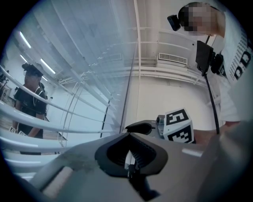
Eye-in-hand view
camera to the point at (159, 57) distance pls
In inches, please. Around 50.9 in.
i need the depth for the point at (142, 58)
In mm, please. I'd say 1716 mm.
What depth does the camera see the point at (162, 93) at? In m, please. The point at (162, 93) sits about 1.730 m away.
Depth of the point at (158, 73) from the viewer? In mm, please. Looks like 1617 mm.
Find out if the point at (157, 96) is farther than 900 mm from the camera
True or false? true
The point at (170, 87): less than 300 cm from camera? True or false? true
